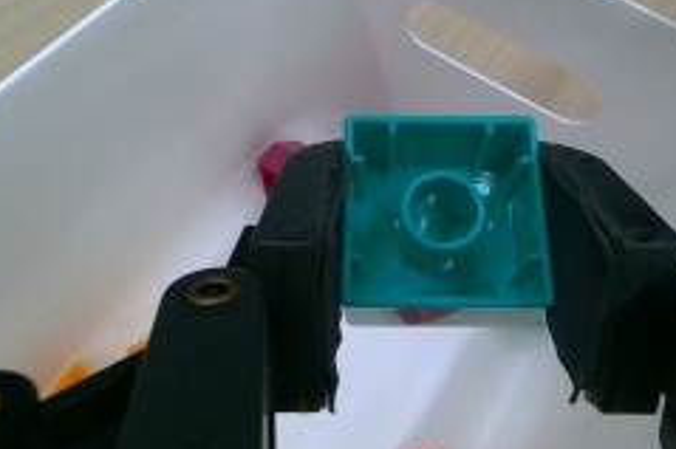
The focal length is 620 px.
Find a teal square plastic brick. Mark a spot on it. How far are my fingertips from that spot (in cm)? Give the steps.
Where the fingertips would meet: pixel (439, 204), depth ≈ 11.4 cm
Teal square plastic brick: pixel (442, 218), depth ≈ 9.1 cm
Ahead = object depth − fingertip depth = 9.1 − 11.4 = -2.3 cm
Right of the fingertips ≈ -0.1 cm
Down from the fingertips ≈ 0.1 cm
Total distance = √(ahead² + right² + down²) = √((-2.3)² + (-0.1)² + 0.1²) = 2.3 cm
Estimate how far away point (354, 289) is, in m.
0.086
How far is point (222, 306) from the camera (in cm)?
6.6
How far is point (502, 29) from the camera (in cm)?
22.6
